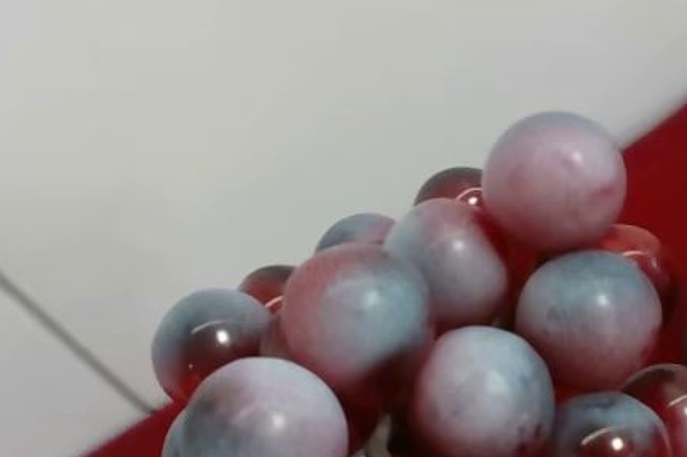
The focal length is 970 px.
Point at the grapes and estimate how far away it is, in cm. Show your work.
Position in the image: (476, 401)
Edges: (414, 389), (553, 420)
Size in the image = √((553 - 414)² + (420 - 389)²) = 142 px
Real size ≈ 1.6 cm
Depth = focal length × real size / size in the image = 970 × 1.6 / 142 = 10.9 cm
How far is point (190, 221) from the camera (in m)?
0.442
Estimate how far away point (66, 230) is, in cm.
41.8
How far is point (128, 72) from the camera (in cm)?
38.8
